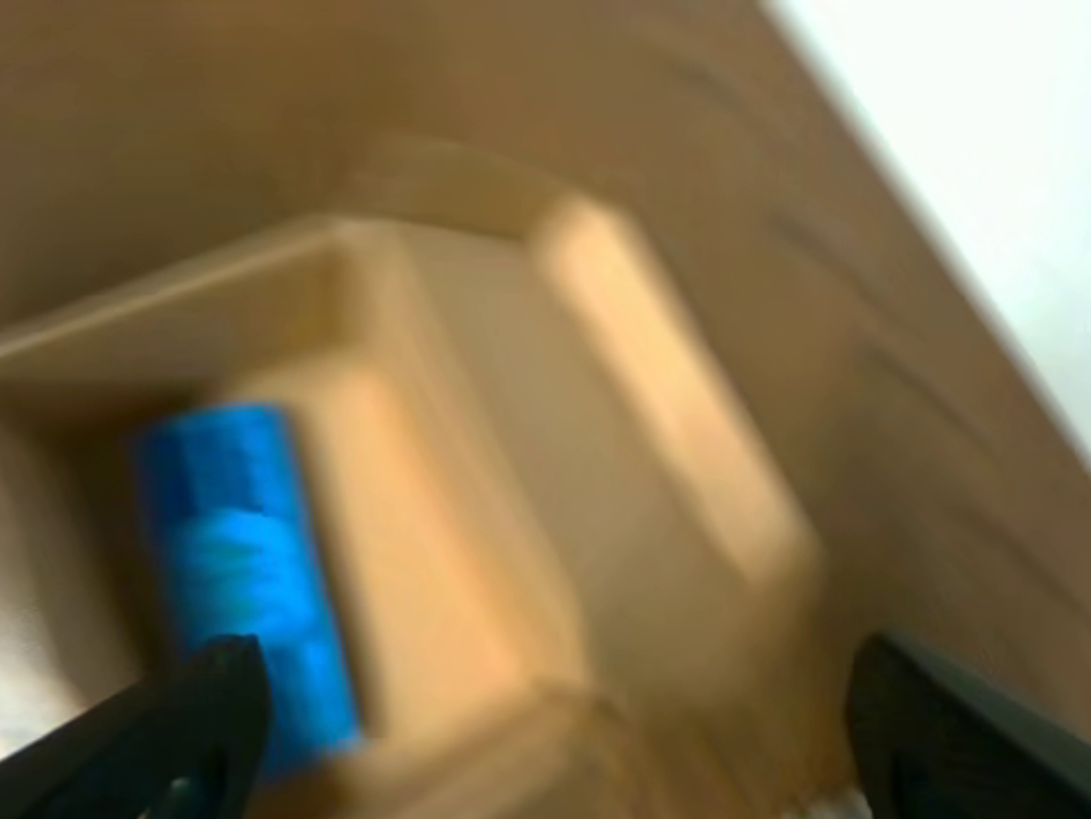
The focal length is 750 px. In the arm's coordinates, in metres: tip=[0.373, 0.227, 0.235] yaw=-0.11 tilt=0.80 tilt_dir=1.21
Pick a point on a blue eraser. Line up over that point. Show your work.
Blue eraser: pixel (227, 511)
Where the gripper would land: (410, 681)
Gap right in the image ≈ -0.078 m
Gap up in the image ≈ 0.064 m
Image right, in the arm's axes = (cos(yaw), sin(yaw)) = (cos(-0.11), sin(-0.11)) = (0.994, -0.110)
Image up, in the arm's axes = (-sin(yaw), cos(yaw)) = (0.110, 0.994)
Move = gap right × image right + gap up × image up = -0.078 × (0.994, -0.110) + 0.064 × (0.110, 0.994) = (-0.070, 0.072) m
Target = tip + move = (0.373, 0.227) + (-0.070, 0.072) = (0.303, 0.299) m
Distance to move = √((-0.070)² + 0.072²) = 0.100 m
Lined up before moving (within 0.02 m)? 0.100 ≥ 0.02, so no
